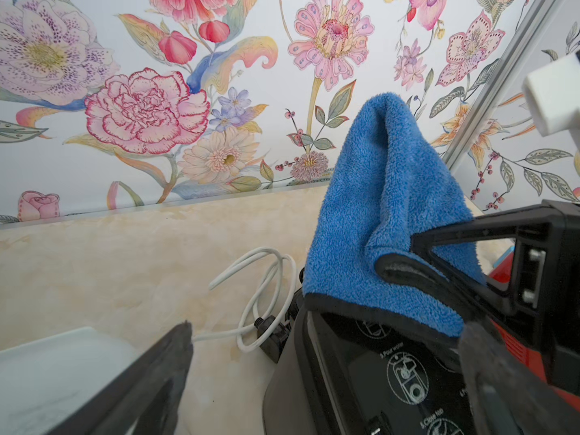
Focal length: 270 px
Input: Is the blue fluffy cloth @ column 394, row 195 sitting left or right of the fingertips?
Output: Relative to my fingers, the blue fluffy cloth @ column 394, row 195 is on my right.
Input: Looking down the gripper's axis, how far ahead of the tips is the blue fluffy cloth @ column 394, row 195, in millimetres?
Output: The along-axis distance from the fingertips to the blue fluffy cloth @ column 394, row 195 works out to 73 mm.
